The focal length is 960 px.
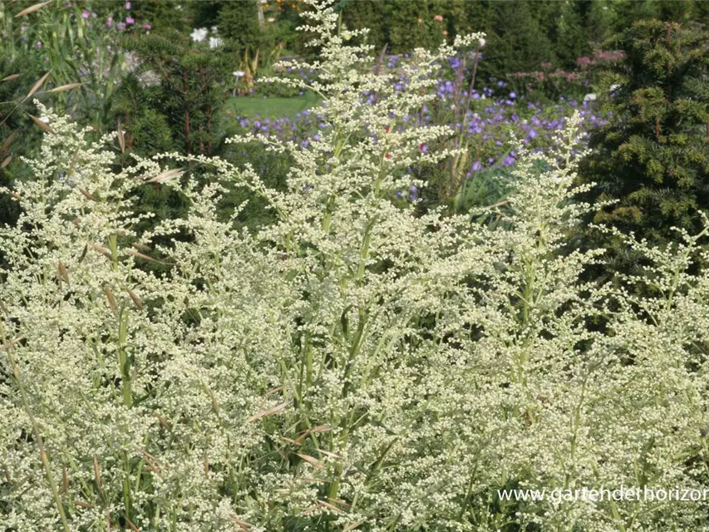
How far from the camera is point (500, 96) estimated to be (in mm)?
15047

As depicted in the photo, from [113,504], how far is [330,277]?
1.04 meters

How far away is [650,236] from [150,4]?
1534cm

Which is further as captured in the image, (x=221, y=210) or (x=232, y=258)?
(x=221, y=210)

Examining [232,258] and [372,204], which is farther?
[232,258]

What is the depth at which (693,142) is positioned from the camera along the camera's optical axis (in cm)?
494

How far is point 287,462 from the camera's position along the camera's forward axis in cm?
297

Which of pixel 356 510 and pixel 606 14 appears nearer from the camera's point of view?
pixel 356 510

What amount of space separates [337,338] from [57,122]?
111 cm

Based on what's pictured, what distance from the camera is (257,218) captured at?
5539 millimetres

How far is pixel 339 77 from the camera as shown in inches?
121

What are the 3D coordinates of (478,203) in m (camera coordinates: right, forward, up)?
(0.75, 5.76, 0.38)

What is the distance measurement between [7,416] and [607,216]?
310 cm

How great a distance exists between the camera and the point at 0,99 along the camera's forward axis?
5.93 metres

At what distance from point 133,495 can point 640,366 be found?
167 cm

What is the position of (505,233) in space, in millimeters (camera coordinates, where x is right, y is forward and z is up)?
(519, 3282, 110)

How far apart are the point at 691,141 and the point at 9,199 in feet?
12.6

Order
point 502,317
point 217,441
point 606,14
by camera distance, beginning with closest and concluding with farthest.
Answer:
point 217,441, point 502,317, point 606,14

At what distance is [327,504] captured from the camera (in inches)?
100

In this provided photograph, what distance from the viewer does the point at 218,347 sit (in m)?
2.80

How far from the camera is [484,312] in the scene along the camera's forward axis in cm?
323

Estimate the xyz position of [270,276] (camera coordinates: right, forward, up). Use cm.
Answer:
(-27, 312, -3)

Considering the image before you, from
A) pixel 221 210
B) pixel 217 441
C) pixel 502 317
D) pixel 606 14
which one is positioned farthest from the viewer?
pixel 606 14
